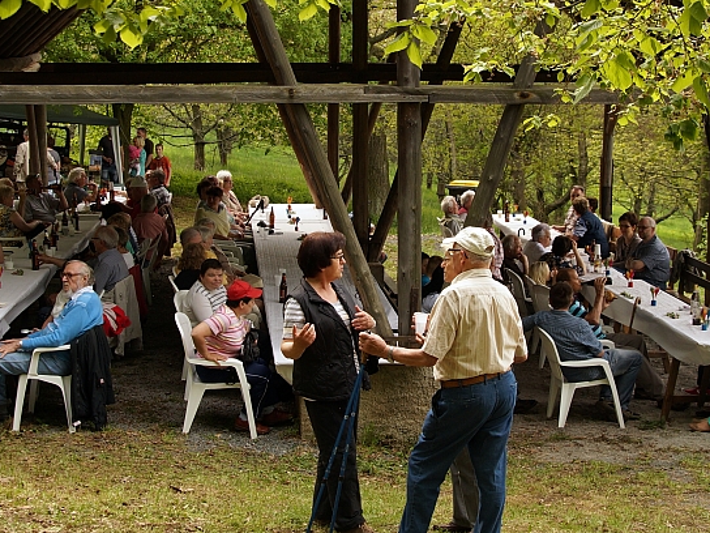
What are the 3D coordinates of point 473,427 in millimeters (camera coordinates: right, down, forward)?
(501, 684, 4849)

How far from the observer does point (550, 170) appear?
26769 millimetres

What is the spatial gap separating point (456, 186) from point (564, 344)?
49.4 ft

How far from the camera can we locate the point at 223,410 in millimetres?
8682

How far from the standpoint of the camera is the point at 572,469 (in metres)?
7.56

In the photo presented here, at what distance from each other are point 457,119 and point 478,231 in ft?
74.3

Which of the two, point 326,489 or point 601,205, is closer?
point 326,489

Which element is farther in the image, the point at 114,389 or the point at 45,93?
the point at 114,389

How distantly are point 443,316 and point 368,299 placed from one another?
3.30 m

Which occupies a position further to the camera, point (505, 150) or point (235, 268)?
point (235, 268)

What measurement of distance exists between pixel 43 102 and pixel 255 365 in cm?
237

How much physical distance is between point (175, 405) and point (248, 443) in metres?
1.18

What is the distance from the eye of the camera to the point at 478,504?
17.9 feet

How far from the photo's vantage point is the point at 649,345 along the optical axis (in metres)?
11.7

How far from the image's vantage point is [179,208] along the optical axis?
919 inches

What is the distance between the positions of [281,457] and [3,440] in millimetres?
1906

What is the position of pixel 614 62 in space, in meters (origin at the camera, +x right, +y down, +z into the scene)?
(1.35, -1.06, 5.91)

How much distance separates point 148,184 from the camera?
1660 cm

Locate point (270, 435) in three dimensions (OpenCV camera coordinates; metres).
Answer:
(-0.59, 1.19, 8.05)

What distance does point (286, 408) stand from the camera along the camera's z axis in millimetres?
8504

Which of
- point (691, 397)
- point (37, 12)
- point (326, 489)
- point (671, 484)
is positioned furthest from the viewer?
point (37, 12)

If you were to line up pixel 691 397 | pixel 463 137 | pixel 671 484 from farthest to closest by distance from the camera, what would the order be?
1. pixel 463 137
2. pixel 691 397
3. pixel 671 484

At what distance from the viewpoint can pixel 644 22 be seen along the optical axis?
6.77 metres
